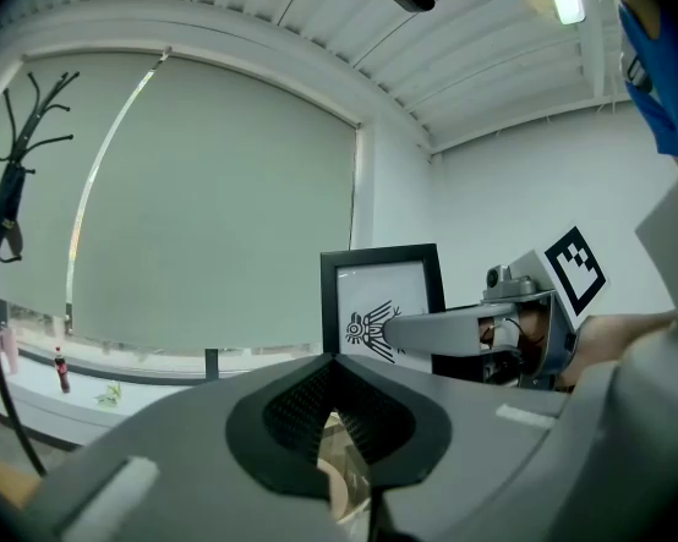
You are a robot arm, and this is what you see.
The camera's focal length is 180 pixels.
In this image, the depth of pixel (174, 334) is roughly 78.5 cm.
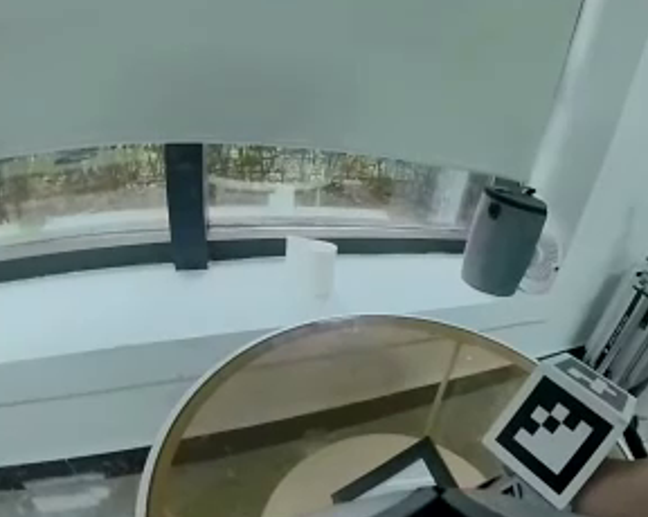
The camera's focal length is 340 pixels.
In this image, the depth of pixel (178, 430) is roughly 38.7 cm.
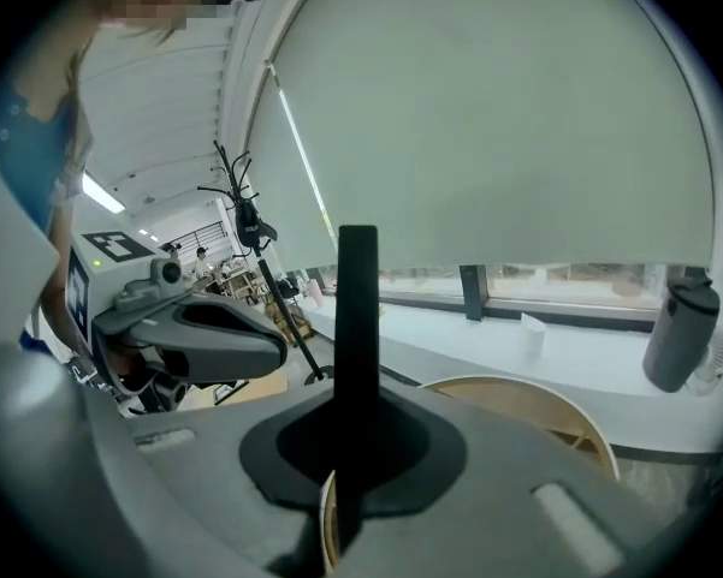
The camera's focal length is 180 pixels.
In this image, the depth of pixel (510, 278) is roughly 74.3 cm.
